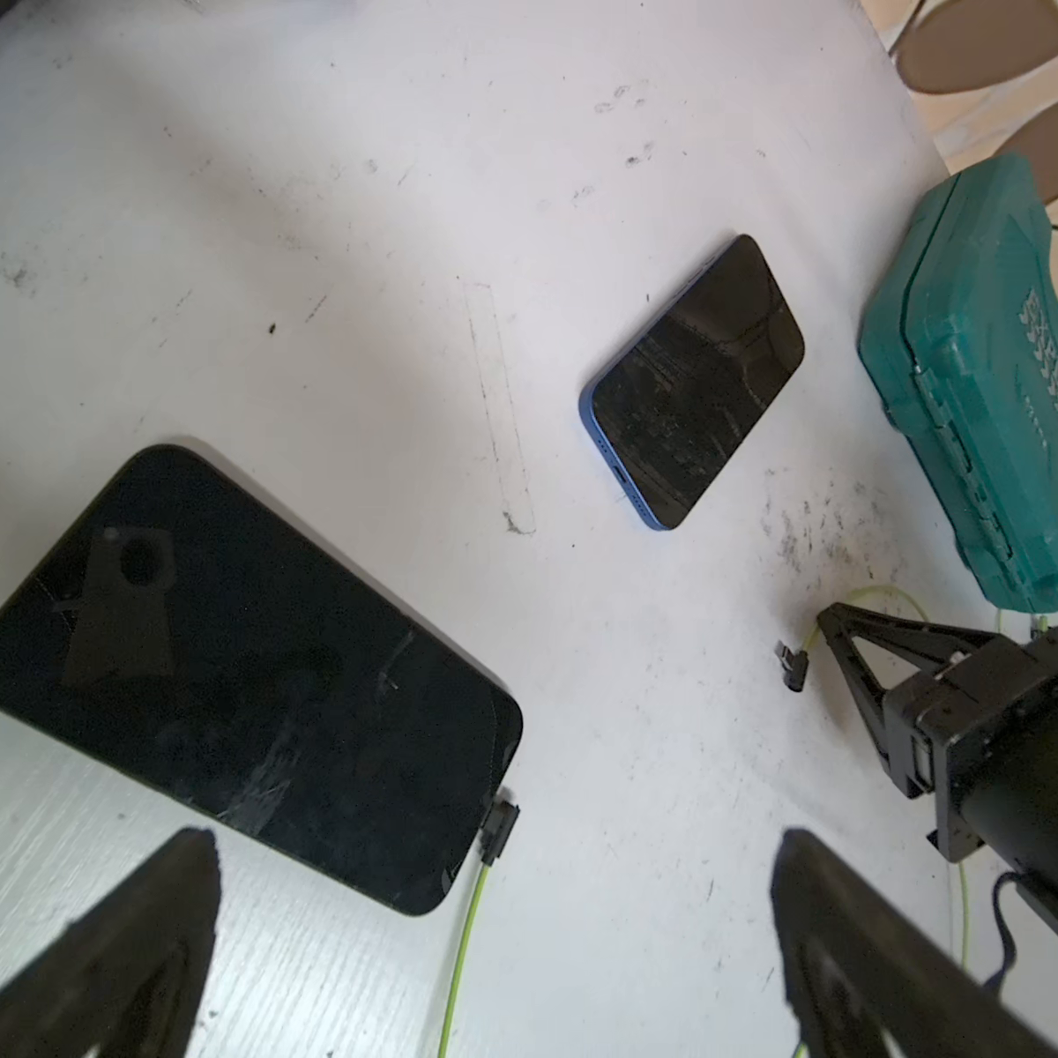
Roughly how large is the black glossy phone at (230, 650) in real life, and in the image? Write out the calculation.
Actual size ≈ 14.6 cm
Edge pixels: (47, 555), (496, 790)
Apparent size = √((496 - 47)² + (790 - 555)²) = 507 px
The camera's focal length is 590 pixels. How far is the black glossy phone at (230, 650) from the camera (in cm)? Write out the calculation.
Distance from the camera = focal length · actual size / apparent size = 590 · 14.6 / 507 = 17.0 cm
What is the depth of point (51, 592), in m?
0.144
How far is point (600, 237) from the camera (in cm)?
25.7
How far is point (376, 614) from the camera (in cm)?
18.4
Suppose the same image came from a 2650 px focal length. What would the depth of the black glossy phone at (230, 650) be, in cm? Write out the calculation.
Distance from the camera = focal length · actual size / apparent size = 2650 · 14.6 / 507 = 76.3 cm
